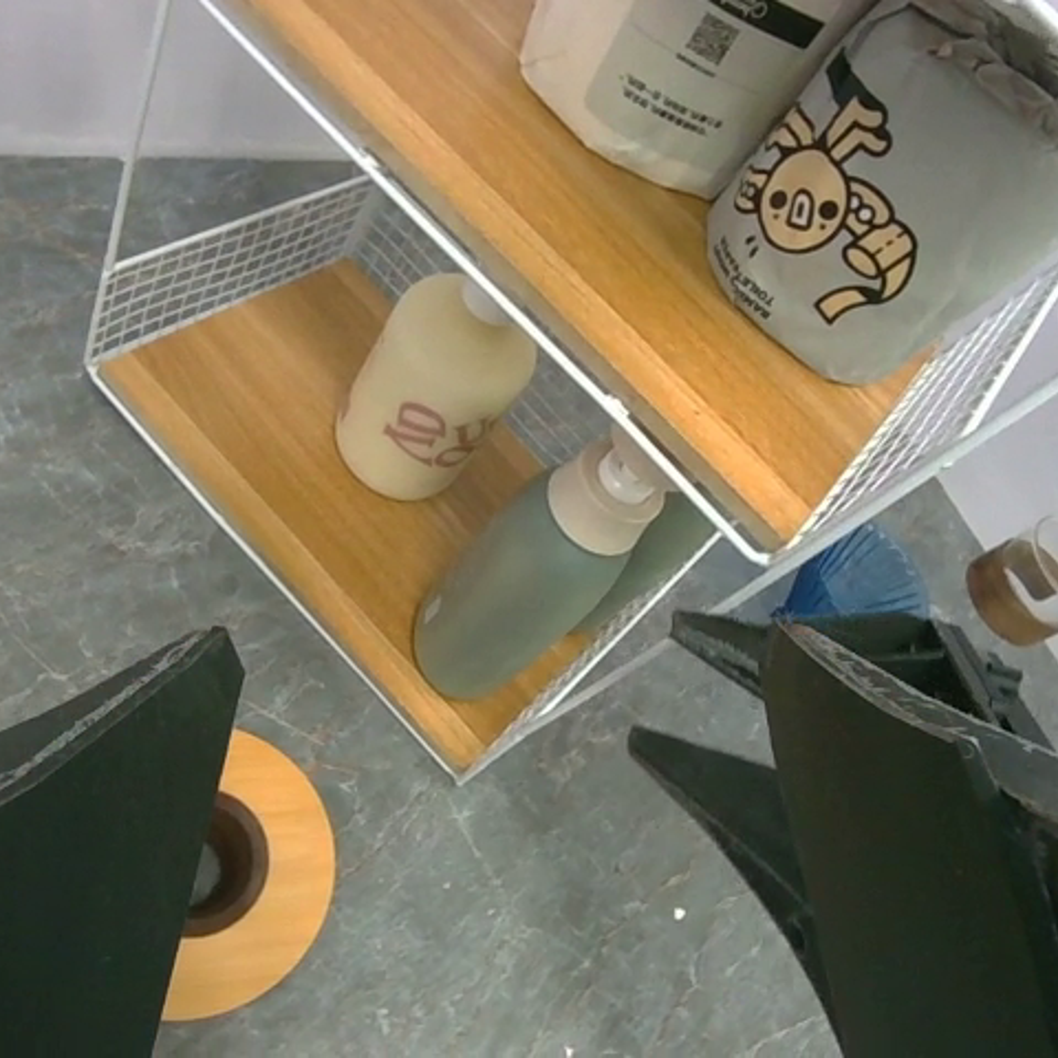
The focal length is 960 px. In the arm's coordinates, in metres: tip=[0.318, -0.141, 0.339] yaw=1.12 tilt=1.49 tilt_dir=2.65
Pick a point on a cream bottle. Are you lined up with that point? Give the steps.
Cream bottle: at (450, 362)
Going straight down, the gripper lands at: (179, 979)
Gap right in the picture: about 0.061 m
Gap up in the picture: about 0.258 m
Picture right, in the arm's axes = (cos(yaw), sin(yaw)) = (cos(1.12), sin(1.12)) = (0.436, 0.900)
Picture up, in the arm's axes = (-sin(yaw), cos(yaw)) = (-0.900, 0.436)
Move = gap right * picture right + gap up * picture up = 0.061 * (0.436, 0.900) + 0.258 * (-0.900, 0.436) = (-0.206, 0.167) m
New position = tip + move = (0.318, -0.141) + (-0.206, 0.167) = (0.112, 0.026) m
Length of the move = sqrt((-0.206)^2 + 0.167^2) = 0.265 m
Lined up (within 0.02 m)? 0.265 >= 0.02, so no
